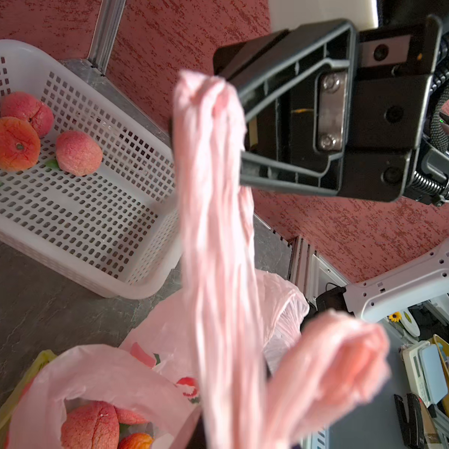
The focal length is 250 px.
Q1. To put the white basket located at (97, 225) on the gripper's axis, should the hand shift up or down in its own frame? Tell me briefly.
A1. It's down.

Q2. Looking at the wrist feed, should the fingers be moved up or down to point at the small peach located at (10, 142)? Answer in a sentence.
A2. In my own camera frame, to point at the small peach located at (10, 142) I have to go up.

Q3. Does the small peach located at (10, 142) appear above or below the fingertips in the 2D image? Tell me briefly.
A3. In the 2D image, the small peach located at (10, 142) is above the fingertips.

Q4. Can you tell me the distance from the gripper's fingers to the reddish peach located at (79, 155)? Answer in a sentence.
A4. Distance from the claw tips to the reddish peach located at (79, 155) is estimated at 41.4 centimeters.

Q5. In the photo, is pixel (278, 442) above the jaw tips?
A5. Nope.

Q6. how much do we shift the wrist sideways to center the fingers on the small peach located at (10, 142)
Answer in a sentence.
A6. Laterally, the small peach located at (10, 142) lies away from the gripper tips by 30.6 centimeters to the left.

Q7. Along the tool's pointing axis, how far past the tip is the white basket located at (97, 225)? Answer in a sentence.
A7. The white basket located at (97, 225) lies ahead of the gripper tips, along the gripper axis, by 29.4 centimeters.

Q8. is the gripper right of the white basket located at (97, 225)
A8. Yep

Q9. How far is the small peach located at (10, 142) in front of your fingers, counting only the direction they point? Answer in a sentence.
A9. In the pointing direction, the distance still to close between the jaws and the small peach located at (10, 142) is 27.7 centimeters.

